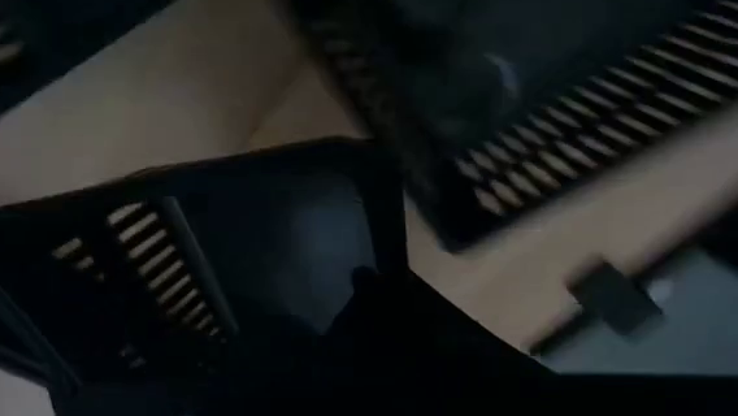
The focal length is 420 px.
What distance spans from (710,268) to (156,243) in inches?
10.10

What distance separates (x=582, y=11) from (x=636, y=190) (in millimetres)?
83

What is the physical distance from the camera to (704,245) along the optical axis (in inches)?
8.01

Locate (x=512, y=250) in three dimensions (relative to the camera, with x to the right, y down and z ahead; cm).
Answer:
(7.0, 2.1, 20.6)

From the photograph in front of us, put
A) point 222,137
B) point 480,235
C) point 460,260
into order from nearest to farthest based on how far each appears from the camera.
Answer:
point 480,235, point 222,137, point 460,260

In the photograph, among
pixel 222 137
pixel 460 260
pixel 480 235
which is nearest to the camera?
pixel 480 235

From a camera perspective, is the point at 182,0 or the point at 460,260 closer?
the point at 182,0

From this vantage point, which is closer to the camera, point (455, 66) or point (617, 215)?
point (455, 66)

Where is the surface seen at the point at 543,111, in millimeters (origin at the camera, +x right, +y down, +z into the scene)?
(69, -38, 170)

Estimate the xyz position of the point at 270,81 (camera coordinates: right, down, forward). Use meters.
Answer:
(-0.039, -0.050, 0.166)

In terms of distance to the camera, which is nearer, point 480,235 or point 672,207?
point 480,235

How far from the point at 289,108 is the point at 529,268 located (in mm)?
139

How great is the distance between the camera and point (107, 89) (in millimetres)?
167

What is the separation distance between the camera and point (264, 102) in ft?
0.56

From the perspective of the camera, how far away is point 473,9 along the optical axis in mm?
154

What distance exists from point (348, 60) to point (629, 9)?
0.334 feet

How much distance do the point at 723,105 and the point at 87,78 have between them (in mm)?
228

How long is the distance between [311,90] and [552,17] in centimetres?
9.3

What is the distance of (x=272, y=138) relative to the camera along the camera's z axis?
0.585 ft

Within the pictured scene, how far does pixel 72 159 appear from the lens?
18.3 centimetres

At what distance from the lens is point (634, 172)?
18.5 centimetres

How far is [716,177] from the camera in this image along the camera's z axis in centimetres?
18.5

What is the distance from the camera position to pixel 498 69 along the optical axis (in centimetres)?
16.4
